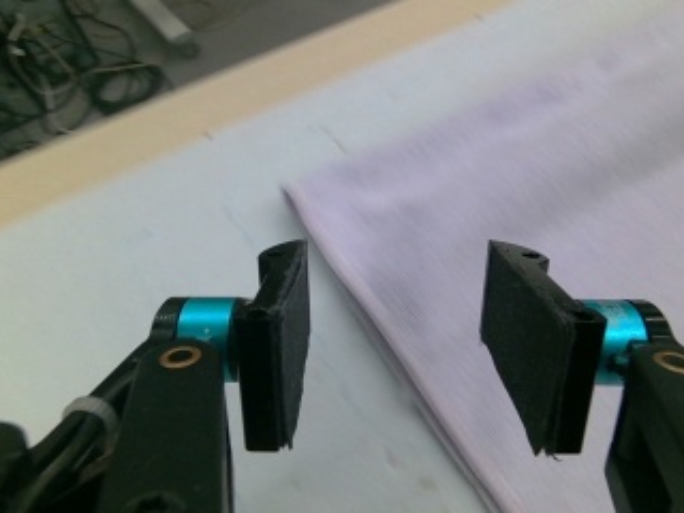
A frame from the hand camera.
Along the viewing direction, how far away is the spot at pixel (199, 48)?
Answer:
136.6 cm
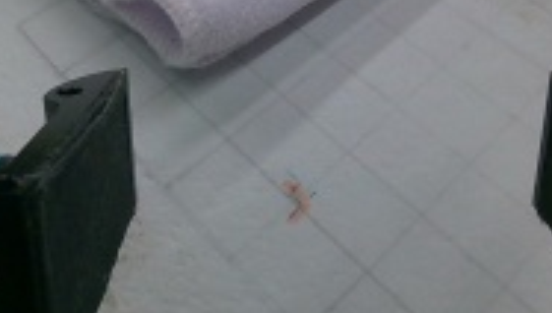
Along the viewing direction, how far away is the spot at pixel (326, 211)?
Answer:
15.7 cm
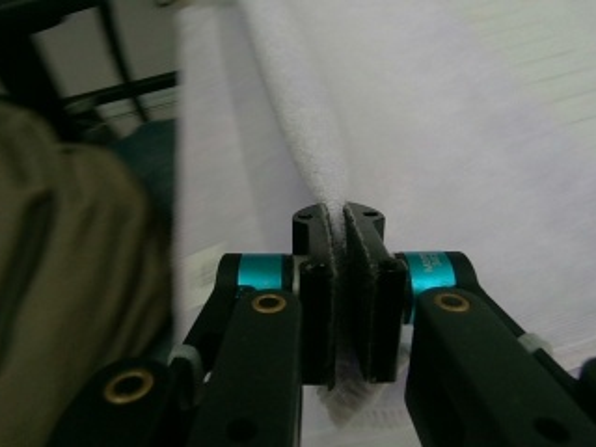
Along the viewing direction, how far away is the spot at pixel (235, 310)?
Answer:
6.9 cm
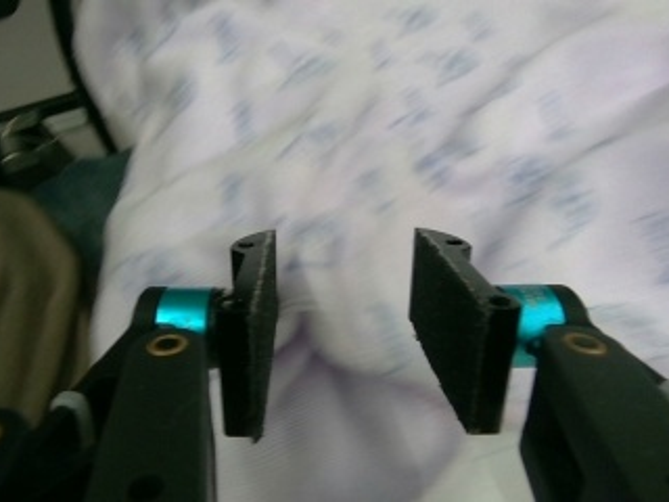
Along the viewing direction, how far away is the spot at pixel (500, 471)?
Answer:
13.5 cm
